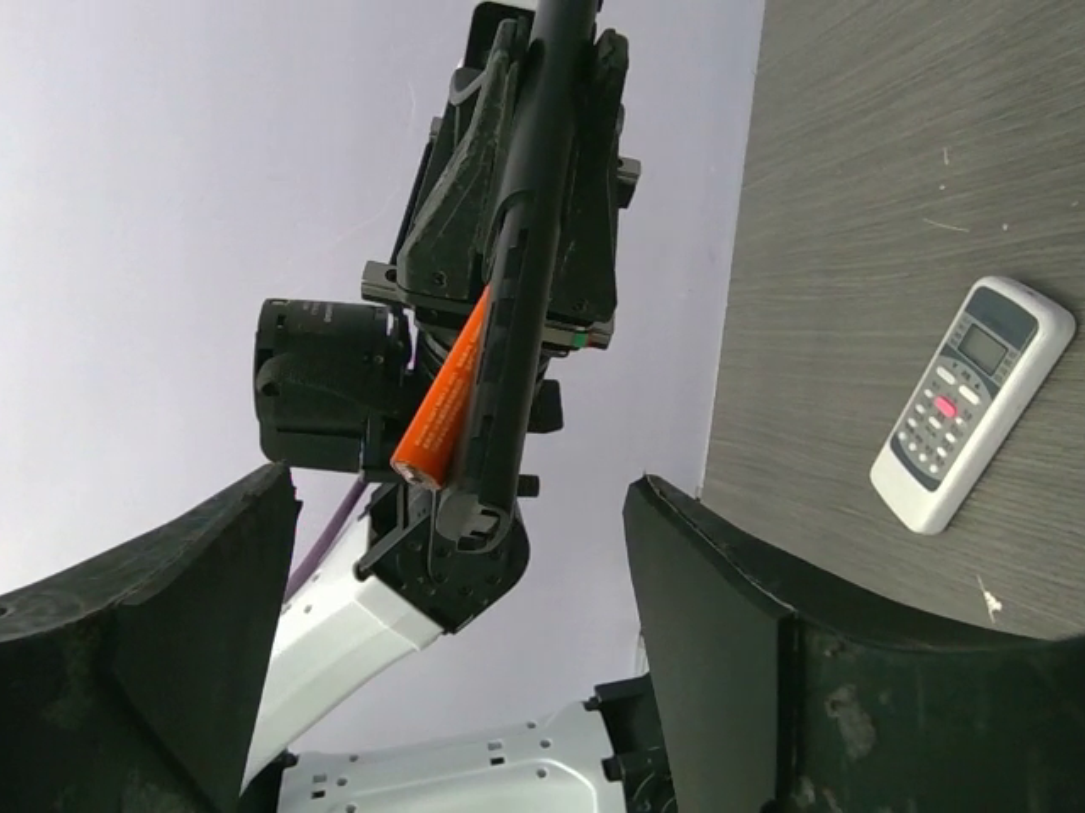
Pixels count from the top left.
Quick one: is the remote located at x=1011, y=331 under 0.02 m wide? No
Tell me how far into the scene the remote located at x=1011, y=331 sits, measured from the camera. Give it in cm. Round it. Approximately 34 cm
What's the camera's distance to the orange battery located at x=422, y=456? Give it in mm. Approximately 127 mm
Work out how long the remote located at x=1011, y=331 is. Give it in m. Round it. Approximately 0.13 m
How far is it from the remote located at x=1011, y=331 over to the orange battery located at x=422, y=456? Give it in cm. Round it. Approximately 34 cm
